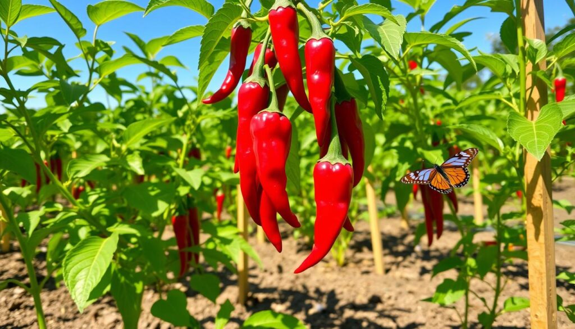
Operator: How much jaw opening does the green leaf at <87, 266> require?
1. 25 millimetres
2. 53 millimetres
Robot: 2.
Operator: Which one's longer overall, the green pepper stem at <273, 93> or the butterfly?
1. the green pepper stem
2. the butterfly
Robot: 2.
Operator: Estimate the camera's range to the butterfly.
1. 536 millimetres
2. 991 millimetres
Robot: 1.
